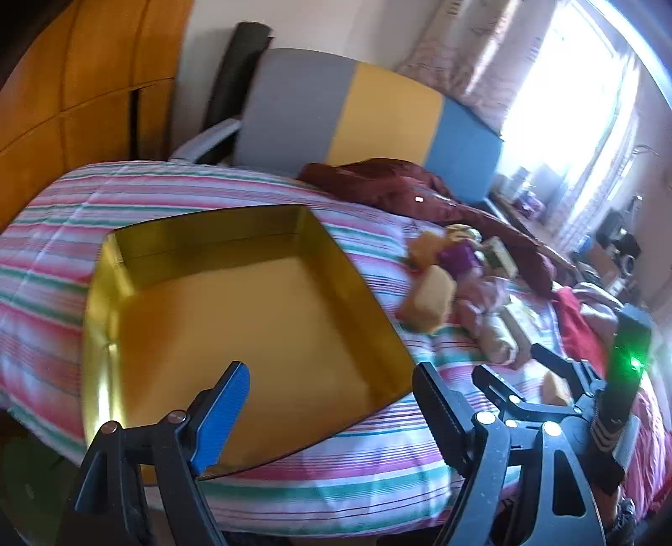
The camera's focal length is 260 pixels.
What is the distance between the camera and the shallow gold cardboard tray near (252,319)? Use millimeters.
263 mm

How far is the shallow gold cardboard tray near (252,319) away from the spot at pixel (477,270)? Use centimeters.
33.1 cm

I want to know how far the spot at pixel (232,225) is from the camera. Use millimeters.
312 mm

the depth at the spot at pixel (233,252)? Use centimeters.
31.8 cm

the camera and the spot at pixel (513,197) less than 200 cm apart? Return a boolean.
true

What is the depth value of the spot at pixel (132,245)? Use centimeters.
25.1 cm

